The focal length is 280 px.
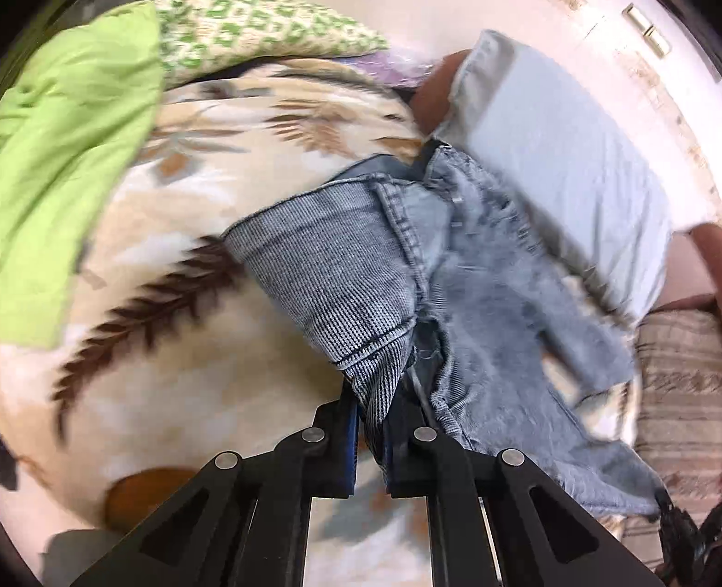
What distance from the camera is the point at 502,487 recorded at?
5.6 cm

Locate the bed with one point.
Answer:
(187, 342)

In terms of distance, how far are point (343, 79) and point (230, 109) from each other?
218 mm

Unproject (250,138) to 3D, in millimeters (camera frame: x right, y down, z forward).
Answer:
(-120, -170, 266)

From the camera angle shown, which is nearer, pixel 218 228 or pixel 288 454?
pixel 288 454

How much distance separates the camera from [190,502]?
0.04 m

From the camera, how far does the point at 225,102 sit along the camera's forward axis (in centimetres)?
27.2

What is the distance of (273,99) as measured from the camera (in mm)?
309

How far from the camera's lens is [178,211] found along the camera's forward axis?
0.20m

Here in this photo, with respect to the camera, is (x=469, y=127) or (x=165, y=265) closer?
(x=165, y=265)

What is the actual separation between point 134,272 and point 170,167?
0.382ft

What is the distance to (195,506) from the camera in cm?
4.5

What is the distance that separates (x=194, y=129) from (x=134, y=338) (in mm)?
233

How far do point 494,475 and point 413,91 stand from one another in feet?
1.90

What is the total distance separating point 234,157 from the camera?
0.802 feet

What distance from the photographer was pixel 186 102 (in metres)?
0.24

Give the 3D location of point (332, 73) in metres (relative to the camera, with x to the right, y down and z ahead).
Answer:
(-0.049, -0.366, 0.375)

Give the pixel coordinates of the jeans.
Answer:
[362, 278]

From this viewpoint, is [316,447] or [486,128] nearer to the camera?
[316,447]
